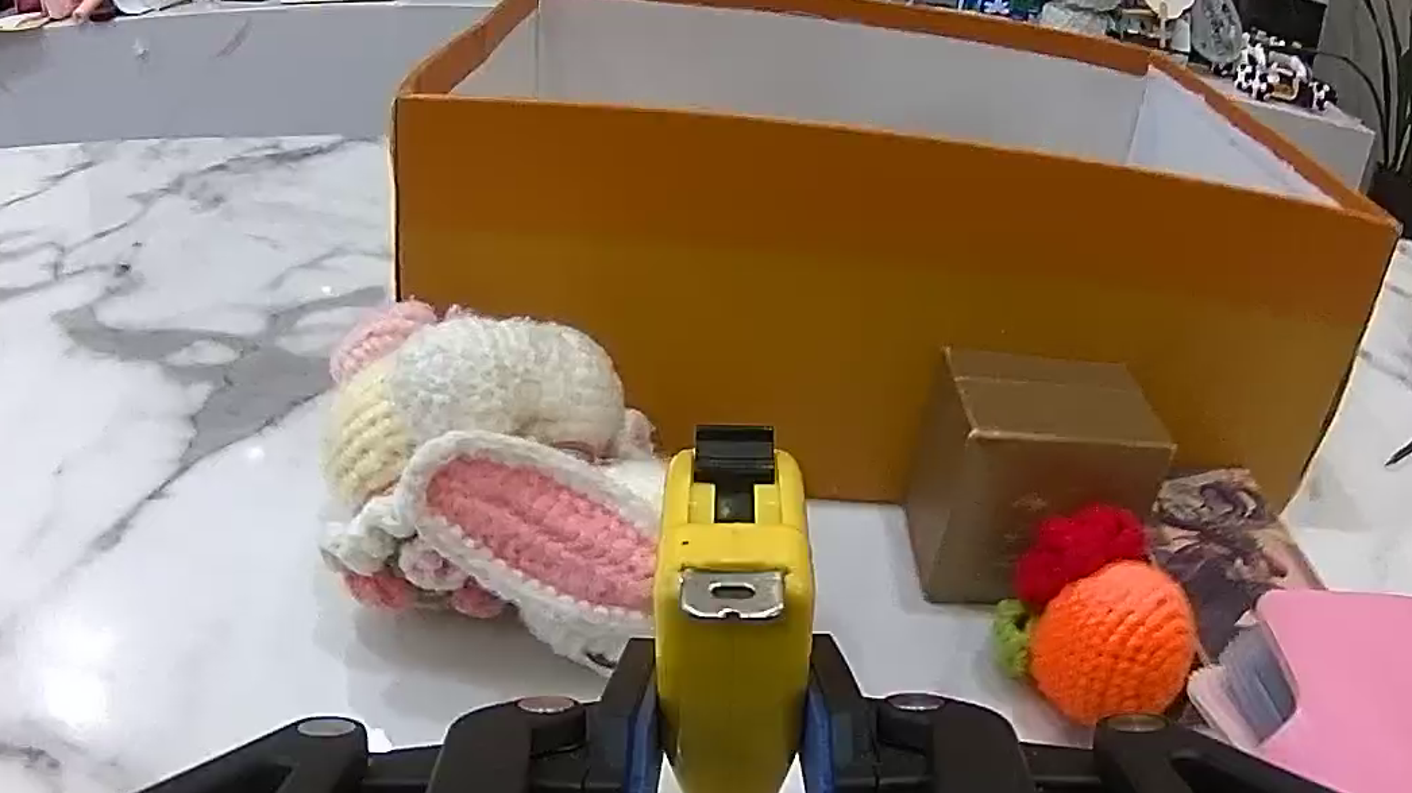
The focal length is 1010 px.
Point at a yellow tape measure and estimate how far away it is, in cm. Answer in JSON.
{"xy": [732, 625], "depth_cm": 11.7}
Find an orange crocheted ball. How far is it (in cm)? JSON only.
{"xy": [1115, 646], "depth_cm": 21.9}
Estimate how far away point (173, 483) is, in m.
0.280
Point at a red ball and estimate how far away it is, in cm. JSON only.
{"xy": [1081, 548], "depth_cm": 23.1}
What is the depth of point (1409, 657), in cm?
16.8
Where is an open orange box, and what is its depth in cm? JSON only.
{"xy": [867, 248], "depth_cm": 26.1}
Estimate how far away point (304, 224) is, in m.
0.446
